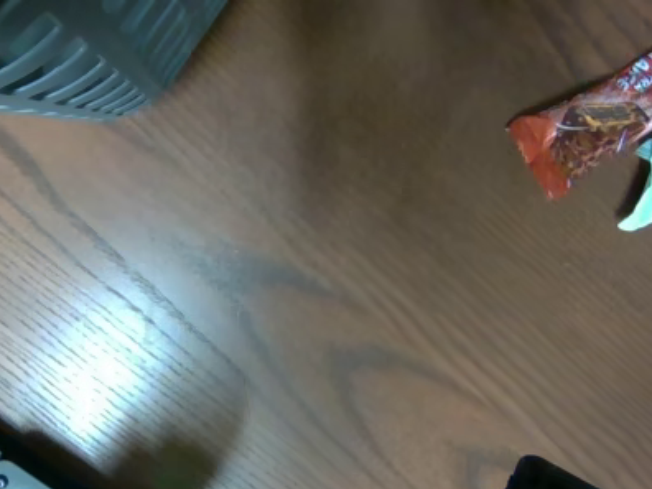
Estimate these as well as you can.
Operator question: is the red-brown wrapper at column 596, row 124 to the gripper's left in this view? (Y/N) N
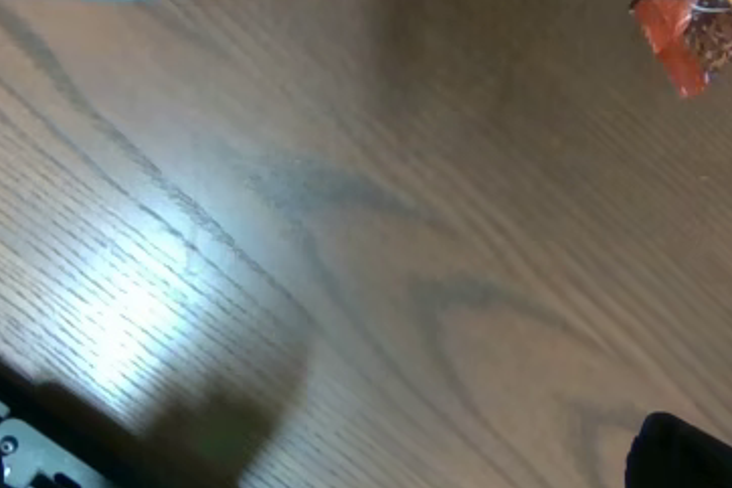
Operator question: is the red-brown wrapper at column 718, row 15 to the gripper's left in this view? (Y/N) N
